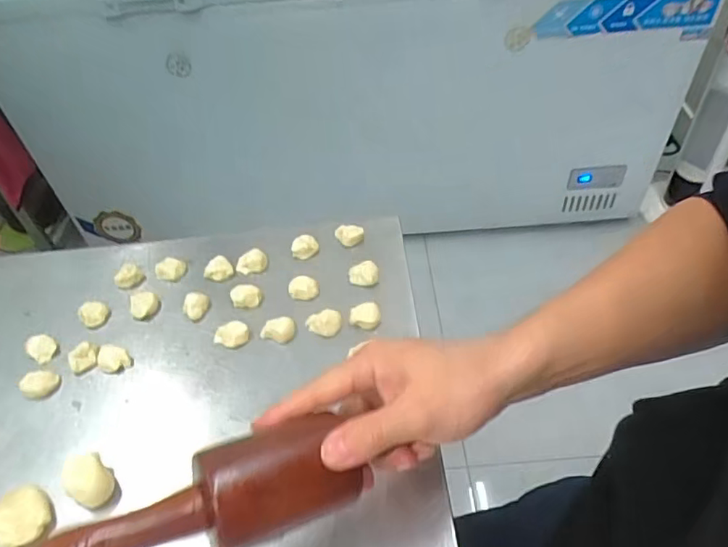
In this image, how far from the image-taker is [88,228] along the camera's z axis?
5.498 ft

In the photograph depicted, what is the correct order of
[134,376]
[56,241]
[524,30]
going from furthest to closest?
1. [56,241]
2. [524,30]
3. [134,376]

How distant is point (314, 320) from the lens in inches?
20.13

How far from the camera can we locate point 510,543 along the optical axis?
0.476 metres

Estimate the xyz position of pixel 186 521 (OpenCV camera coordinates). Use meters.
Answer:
(-0.096, 0.133, 0.297)

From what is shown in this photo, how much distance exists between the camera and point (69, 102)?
1435 mm

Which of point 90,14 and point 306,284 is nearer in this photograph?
point 306,284

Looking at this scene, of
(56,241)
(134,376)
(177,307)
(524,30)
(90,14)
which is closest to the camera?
(134,376)

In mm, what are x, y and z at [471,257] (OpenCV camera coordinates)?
(335, -51, 1725)

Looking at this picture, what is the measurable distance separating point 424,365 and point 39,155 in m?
1.545

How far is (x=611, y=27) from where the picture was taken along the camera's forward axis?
4.396 feet

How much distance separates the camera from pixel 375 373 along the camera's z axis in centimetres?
34.1

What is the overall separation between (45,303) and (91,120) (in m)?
1.114

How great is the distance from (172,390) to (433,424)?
261mm

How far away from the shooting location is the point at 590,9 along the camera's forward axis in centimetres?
128.3

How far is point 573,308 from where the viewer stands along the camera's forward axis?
14.37 inches

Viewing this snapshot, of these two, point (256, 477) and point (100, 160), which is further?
point (100, 160)

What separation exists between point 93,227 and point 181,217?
29.9cm

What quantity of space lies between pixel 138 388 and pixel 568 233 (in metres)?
1.597

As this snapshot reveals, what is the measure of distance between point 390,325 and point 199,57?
102.8 centimetres

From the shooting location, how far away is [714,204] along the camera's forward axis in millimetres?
385

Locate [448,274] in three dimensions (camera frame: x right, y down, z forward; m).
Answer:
(0.255, 0.004, 1.675)

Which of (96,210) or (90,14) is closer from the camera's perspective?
(90,14)
